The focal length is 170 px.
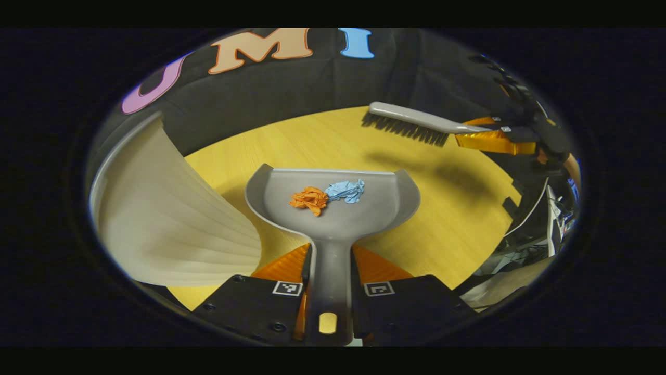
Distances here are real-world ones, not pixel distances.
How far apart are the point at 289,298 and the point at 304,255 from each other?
56 mm

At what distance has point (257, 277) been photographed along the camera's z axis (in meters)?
0.082

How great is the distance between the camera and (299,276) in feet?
0.290

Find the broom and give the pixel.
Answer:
(410, 125)

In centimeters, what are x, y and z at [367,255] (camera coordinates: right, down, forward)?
(2.7, 5.9, 11.7)

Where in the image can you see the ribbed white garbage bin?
(172, 218)

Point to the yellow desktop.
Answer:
(458,218)

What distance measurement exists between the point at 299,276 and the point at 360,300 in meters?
0.043

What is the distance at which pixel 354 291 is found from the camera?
0.073 m

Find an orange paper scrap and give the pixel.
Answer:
(309,199)

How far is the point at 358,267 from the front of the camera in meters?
0.099

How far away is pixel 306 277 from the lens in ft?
0.301

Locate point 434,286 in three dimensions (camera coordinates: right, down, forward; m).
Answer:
(0.055, 0.060, 0.061)

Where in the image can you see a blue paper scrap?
(346,190)

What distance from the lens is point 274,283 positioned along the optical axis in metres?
0.072

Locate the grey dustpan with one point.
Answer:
[337,218]

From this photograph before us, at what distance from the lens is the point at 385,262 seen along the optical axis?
10.4 centimetres

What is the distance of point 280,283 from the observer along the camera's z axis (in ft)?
0.238
